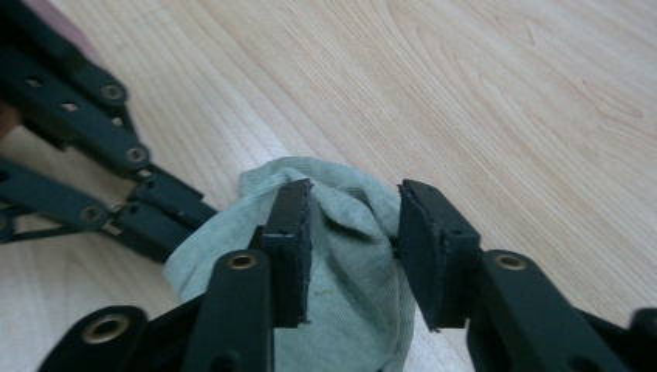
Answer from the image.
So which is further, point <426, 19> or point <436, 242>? point <426, 19>
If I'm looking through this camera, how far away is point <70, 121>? 10.6 cm
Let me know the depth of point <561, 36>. 21.9 cm
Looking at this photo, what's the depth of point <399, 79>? 20.0 cm
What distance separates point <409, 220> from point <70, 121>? 10.9 cm
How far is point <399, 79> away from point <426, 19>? 6.0 cm
